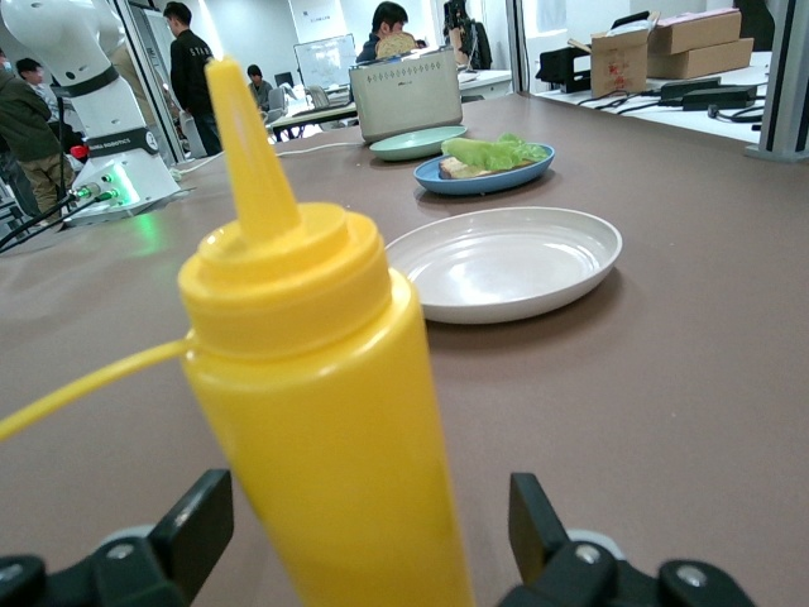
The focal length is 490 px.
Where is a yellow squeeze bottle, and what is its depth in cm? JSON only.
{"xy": [307, 363], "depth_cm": 7.8}
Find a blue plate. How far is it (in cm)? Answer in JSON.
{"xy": [462, 186], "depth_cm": 61.9}
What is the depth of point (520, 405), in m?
0.261
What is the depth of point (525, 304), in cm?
30.7
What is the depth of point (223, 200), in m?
0.911
